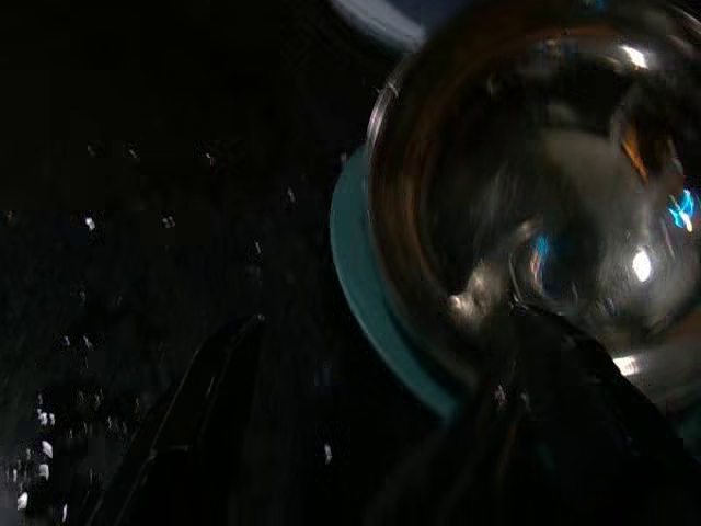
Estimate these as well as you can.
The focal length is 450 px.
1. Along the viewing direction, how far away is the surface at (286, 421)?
16.1 cm
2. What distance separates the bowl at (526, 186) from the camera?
19.0 cm
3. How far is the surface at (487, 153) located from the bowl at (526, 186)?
2.2 cm
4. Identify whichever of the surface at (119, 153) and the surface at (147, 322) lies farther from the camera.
the surface at (119, 153)
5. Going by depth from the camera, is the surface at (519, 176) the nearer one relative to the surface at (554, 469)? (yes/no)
no
